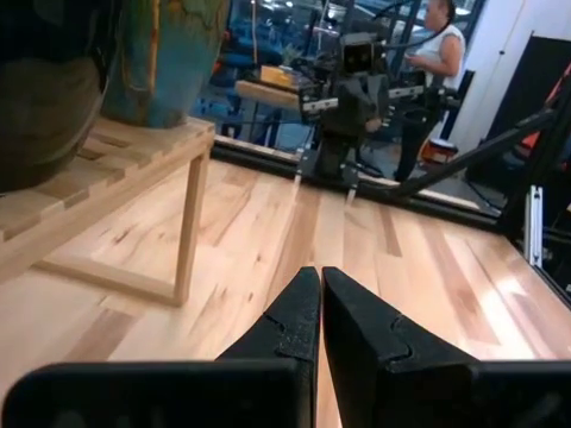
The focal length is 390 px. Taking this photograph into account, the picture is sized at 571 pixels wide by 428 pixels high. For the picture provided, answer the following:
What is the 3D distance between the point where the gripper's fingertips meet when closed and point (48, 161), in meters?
0.116

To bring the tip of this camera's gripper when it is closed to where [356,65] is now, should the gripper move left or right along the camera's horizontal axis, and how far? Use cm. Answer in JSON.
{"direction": "right", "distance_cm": 9.4}

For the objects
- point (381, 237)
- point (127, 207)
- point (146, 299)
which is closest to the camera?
point (146, 299)

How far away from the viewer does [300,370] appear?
0.035 metres

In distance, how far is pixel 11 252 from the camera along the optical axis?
124 millimetres

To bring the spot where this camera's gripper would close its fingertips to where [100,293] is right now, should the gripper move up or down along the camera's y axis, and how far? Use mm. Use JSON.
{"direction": "down", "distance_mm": 54}

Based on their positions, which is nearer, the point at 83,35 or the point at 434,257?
the point at 83,35

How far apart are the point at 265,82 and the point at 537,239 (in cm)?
206.3

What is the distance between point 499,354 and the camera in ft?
1.329

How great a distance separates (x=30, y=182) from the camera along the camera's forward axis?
14.6 cm

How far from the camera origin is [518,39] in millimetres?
4606

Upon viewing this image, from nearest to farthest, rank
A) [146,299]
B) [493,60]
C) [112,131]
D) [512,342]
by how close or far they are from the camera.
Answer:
[112,131] < [146,299] < [512,342] < [493,60]

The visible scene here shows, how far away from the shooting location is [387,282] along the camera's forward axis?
492 mm

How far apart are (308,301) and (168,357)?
0.268 m

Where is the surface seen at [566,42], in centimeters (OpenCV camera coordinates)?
(311.1, -190.0, 422.6)

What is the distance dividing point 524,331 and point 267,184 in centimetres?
46.5

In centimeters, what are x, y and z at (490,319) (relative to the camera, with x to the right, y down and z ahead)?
(25.1, 12.9, 46.6)

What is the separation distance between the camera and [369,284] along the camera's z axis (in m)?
0.478

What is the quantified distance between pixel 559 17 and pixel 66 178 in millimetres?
5698

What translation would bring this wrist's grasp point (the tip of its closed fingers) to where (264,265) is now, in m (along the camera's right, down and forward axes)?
(-0.035, 0.043, 0.357)

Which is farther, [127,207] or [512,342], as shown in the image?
[127,207]

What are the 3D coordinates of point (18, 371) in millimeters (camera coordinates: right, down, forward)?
(-189, 112, 268)

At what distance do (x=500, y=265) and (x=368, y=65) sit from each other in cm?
38.4

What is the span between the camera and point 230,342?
0.339 meters

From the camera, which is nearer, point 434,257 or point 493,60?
point 434,257

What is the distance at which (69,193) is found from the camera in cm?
14.9

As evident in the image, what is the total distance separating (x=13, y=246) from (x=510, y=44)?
5748mm
